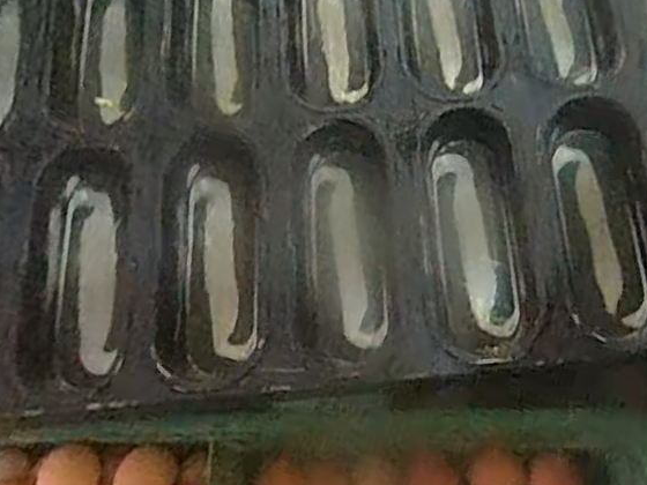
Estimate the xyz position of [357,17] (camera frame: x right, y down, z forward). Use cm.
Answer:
(3.0, -19.3, 62.9)

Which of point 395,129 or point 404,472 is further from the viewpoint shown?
point 404,472

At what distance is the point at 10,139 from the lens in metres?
0.611

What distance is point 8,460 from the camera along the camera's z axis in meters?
0.630

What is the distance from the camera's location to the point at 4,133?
614mm

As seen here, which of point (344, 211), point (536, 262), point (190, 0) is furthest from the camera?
point (190, 0)

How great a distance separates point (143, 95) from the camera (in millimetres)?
599

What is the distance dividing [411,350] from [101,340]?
8.99 inches

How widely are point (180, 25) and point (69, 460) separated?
34.6 cm

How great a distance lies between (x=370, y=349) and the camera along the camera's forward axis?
0.545 m

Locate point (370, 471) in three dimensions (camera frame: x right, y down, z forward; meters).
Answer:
(0.045, 0.200, 0.689)

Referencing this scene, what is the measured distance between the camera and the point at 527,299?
0.511 metres

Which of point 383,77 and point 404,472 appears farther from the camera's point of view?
point 404,472

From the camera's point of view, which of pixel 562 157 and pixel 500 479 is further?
pixel 500 479

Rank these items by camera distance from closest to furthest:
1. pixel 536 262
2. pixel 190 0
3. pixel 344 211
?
1. pixel 536 262
2. pixel 344 211
3. pixel 190 0

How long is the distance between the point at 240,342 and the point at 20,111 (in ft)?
0.849

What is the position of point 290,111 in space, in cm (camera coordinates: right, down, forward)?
(-2.3, -10.1, 57.0)

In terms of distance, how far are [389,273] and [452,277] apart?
4.7 cm

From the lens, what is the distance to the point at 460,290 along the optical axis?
0.551 meters

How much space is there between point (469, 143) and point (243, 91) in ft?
0.642

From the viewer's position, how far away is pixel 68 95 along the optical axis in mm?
634

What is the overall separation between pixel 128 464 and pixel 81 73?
12.35 inches

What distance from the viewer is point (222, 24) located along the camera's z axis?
646mm
